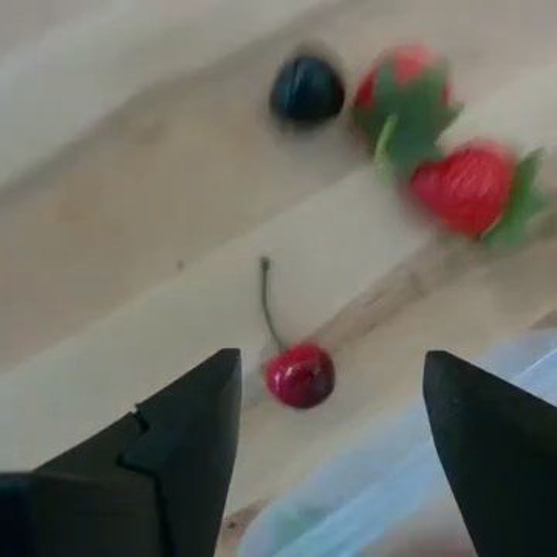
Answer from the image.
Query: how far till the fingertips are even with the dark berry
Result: 8.8 cm
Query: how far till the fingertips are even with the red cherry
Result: 6.9 cm
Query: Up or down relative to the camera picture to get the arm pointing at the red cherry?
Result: down
